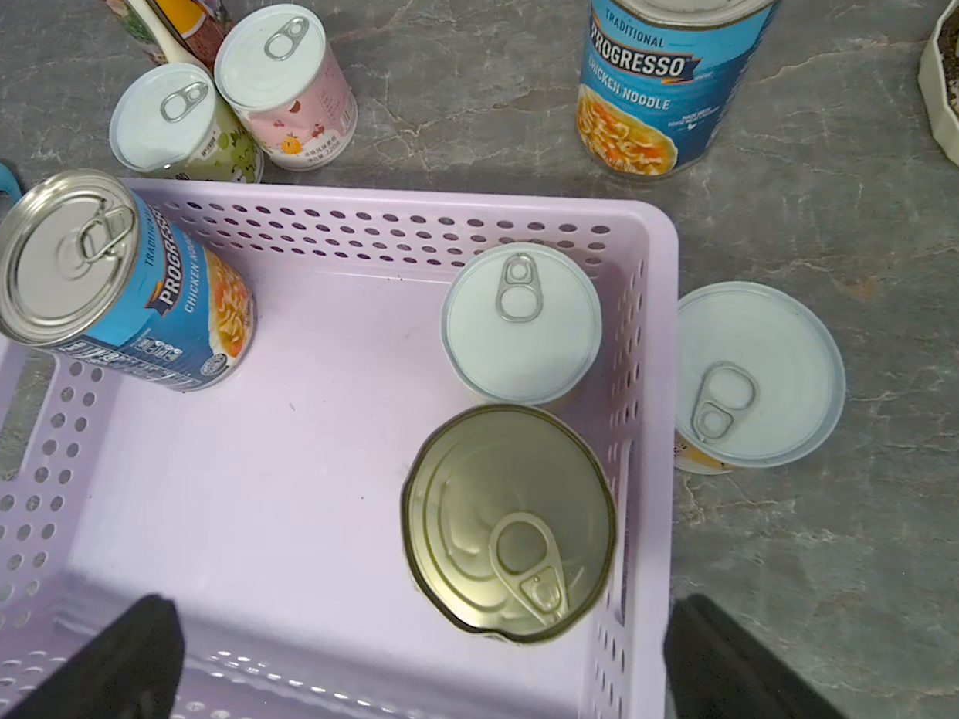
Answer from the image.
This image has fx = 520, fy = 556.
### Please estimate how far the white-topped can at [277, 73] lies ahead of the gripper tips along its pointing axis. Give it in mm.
288 millimeters

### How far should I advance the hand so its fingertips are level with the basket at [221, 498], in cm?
17.6 centimeters

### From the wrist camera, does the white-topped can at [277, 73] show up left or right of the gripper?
left

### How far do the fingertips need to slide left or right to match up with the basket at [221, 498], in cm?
11.9 centimeters to the left

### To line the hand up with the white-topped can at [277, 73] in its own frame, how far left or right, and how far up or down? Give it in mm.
88 millimeters to the left, 79 millimeters up

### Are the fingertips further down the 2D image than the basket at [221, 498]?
yes

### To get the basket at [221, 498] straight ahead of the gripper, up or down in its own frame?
down

